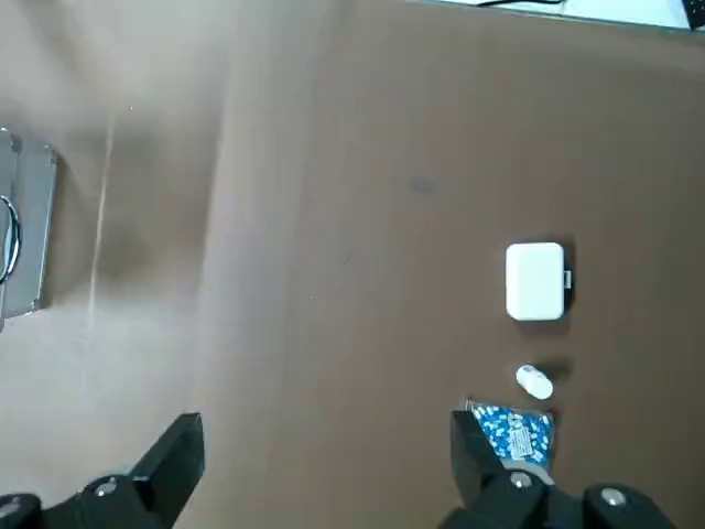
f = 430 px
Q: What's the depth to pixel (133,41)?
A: From the viewpoint of this photo, pixel (133,41) is 62.0 centimeters away.
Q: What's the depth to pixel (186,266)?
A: From the viewpoint of this photo, pixel (186,266) is 63.7 centimeters away.
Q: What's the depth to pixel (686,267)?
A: From the viewpoint of this photo, pixel (686,267) is 62.0 centimeters away.
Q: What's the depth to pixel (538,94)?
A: From the viewpoint of this photo, pixel (538,94) is 61.1 centimeters away.
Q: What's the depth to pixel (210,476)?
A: From the viewpoint of this photo, pixel (210,476) is 65.6 centimeters away.
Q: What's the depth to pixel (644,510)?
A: From the viewpoint of this photo, pixel (644,510) is 8.6 centimeters away.
